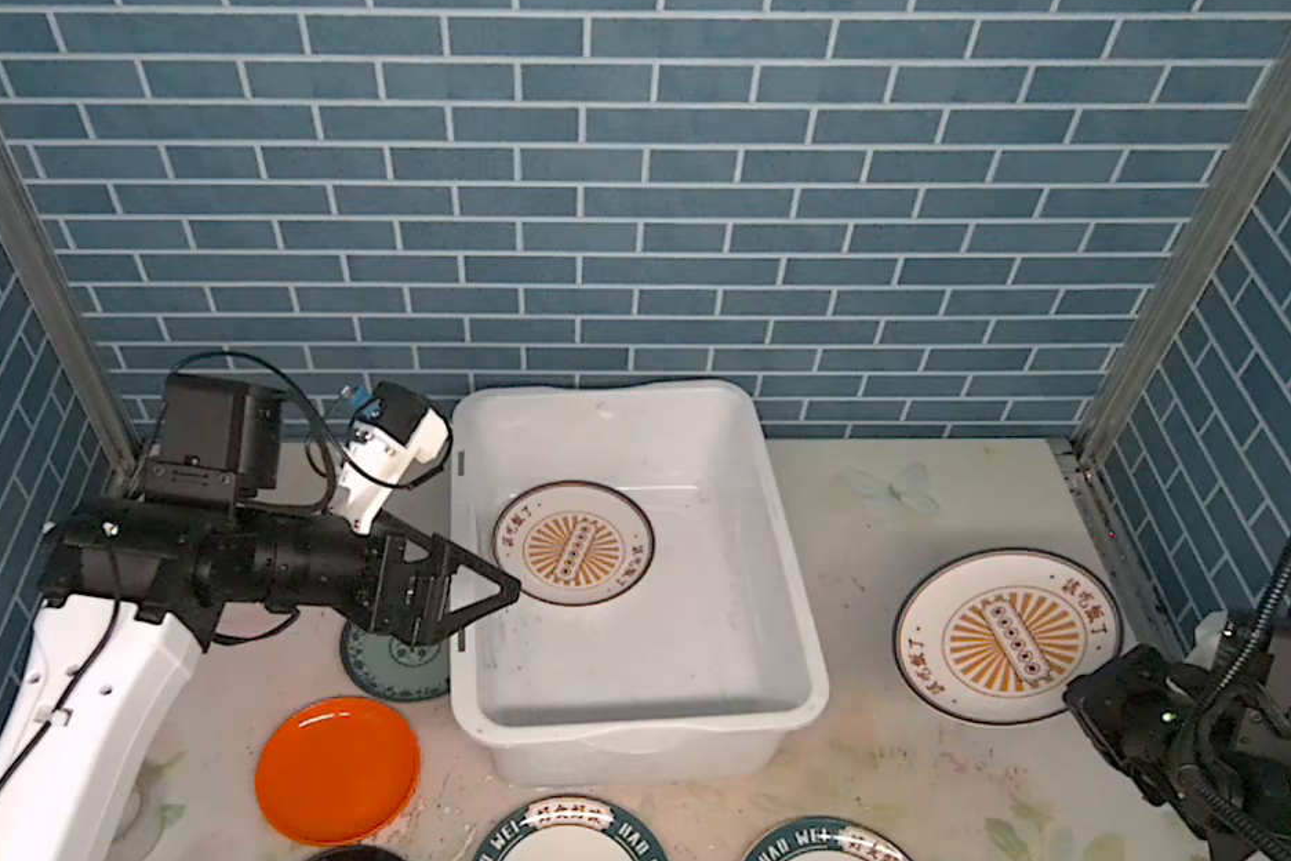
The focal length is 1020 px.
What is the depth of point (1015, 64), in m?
0.917
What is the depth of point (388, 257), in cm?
106.2
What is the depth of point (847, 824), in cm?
91.5
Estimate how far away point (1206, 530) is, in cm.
105.7
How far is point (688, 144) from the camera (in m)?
0.973
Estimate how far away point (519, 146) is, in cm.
97.0
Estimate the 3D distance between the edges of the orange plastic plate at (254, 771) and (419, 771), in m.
0.157
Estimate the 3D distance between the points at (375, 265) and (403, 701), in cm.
45.6
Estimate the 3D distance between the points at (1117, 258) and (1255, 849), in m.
0.753
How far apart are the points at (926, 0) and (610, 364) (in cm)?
48.1
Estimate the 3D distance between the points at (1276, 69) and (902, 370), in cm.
43.5
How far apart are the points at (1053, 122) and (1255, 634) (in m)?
0.586
